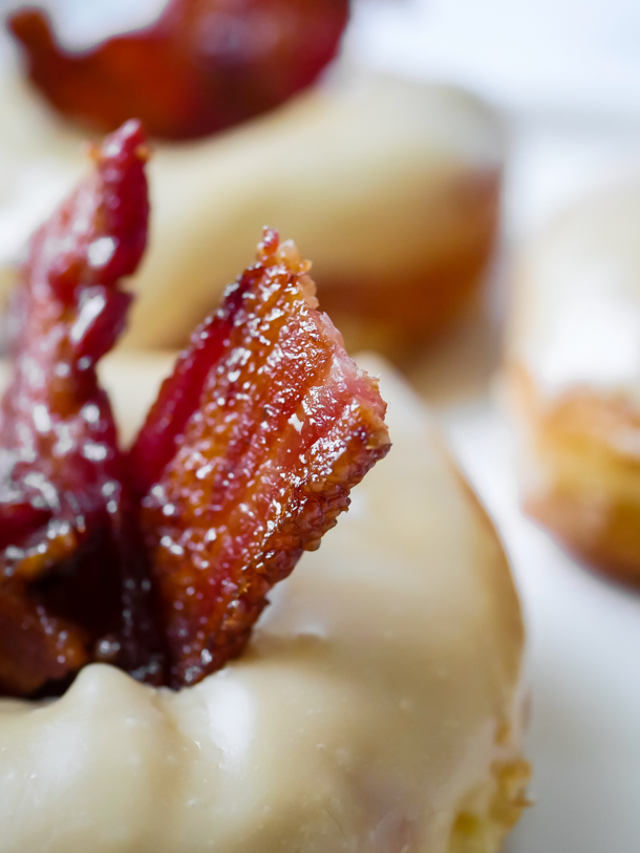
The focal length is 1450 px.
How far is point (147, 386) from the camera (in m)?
0.18
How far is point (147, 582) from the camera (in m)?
0.15
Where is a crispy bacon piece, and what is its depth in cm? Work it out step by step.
Location: (251, 457)
Edges: (182, 684), (304, 262)
Apparent span = sqrt((304 - 182)**2 + (684 - 262)**2) = 439 px
Actual span ~ 4.2 cm
Distance = focal length * actual span / apparent span = 1450 * 4.2 / 439 = 13.9 cm
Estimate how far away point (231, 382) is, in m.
0.14
